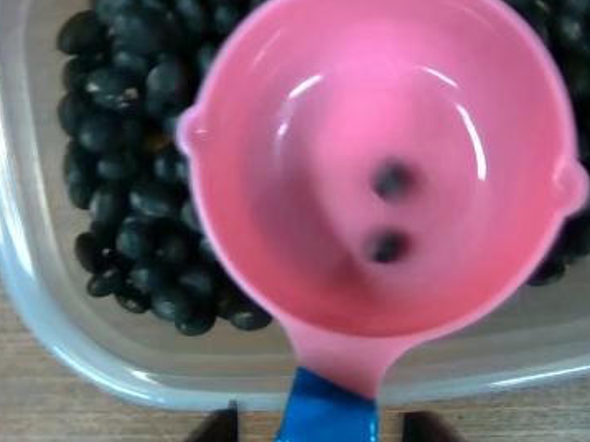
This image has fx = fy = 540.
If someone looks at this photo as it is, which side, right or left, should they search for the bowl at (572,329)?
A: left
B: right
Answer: B
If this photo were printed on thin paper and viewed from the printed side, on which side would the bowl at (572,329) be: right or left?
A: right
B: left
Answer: A
